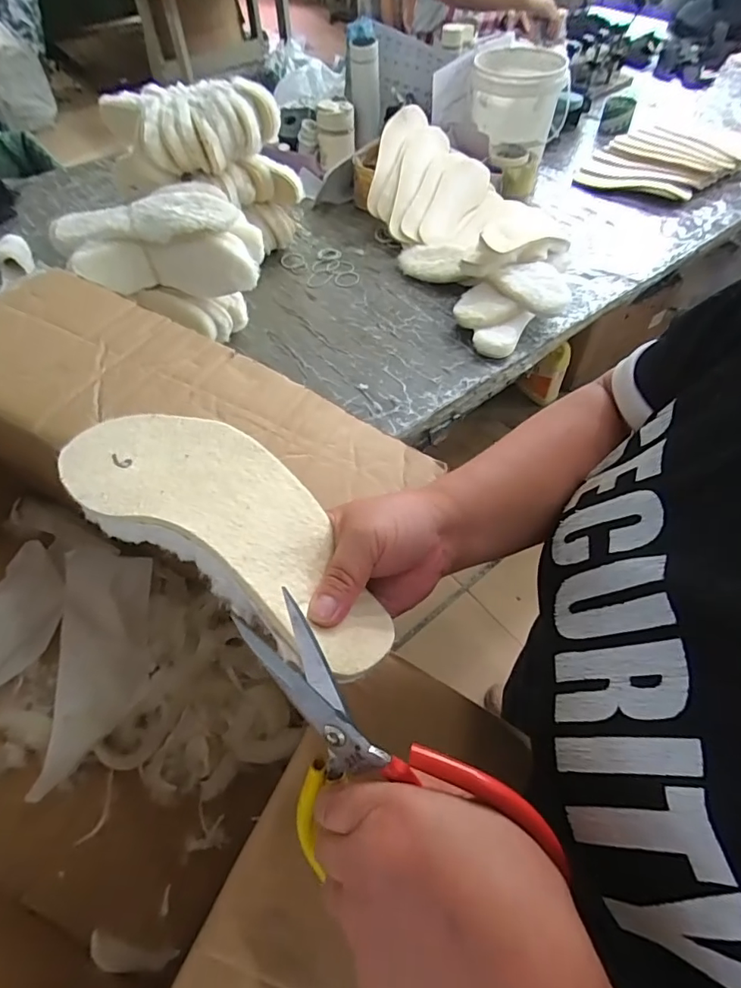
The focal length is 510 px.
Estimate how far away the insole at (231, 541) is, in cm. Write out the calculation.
Edge pixels: (81, 431), (391, 646)
Real span ≈ 22.5 cm
Span in the image = sqrt((391 - 81)^2 + (646 - 431)^2) = 377 px
Depth = focal length * real span / span in the image = 510 * 22.5 / 377 = 30.4 cm
